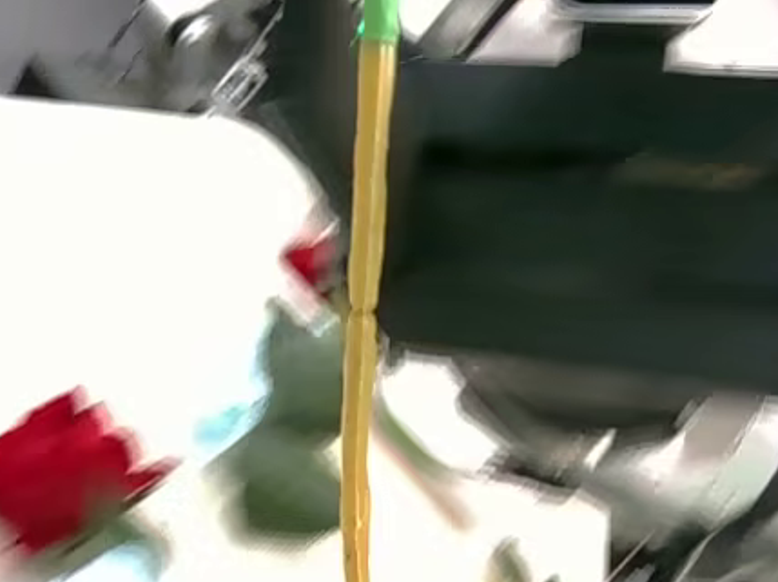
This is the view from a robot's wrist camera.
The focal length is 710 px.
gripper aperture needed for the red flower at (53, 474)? 6.3 centimetres
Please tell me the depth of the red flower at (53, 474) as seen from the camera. 31.5 centimetres
